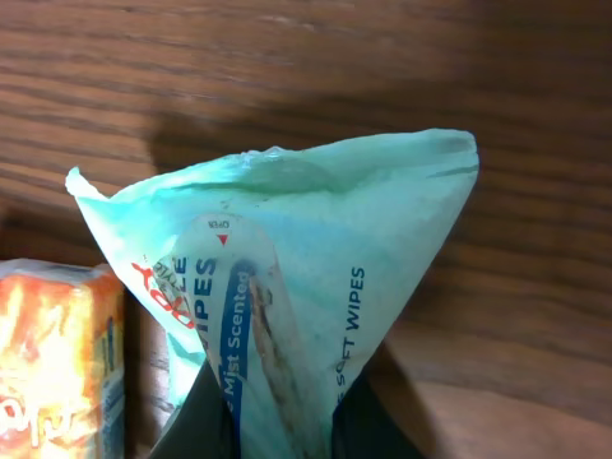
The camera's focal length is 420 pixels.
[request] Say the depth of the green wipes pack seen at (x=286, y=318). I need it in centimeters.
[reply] Somewhere near 7.4 centimeters.
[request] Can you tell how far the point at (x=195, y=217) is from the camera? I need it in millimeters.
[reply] 81 millimeters or so.
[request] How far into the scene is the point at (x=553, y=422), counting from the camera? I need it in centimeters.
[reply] 11.2 centimeters.
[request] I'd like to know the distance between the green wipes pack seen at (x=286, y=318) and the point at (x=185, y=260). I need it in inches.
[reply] Best guess: 0.8 inches.
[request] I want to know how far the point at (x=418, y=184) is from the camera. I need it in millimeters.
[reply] Maybe 84 millimeters.
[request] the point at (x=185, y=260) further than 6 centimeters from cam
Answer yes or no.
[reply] Yes
